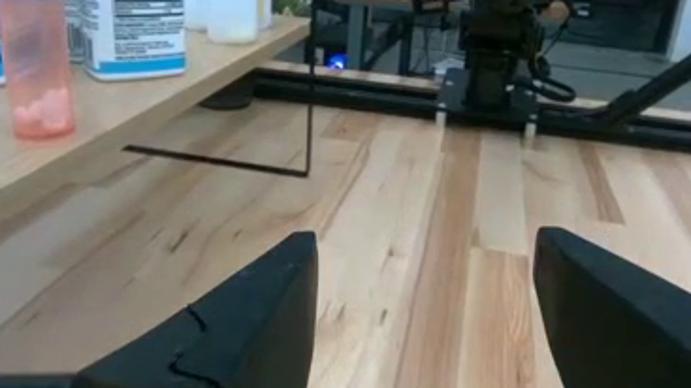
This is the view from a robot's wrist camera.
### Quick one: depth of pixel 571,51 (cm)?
Pixel 571,51 sits about 386.8 cm away.

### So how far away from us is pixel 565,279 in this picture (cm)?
9.1 cm, roughly.

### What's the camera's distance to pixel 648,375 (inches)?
2.8 in or so.

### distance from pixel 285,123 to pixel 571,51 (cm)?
361.2 cm

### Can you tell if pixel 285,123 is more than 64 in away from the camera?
no

